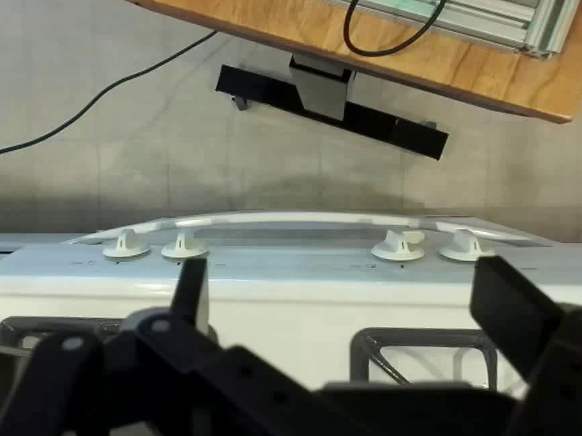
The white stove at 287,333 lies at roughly 53.1 centimeters from the camera.
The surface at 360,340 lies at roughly 51.9 centimeters from the camera.
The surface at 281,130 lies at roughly 142.8 centimeters from the camera.
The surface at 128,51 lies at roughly 146.6 centimeters from the camera.
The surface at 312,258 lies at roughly 56.5 centimeters from the camera.
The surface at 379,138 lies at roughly 133.4 centimeters from the camera.
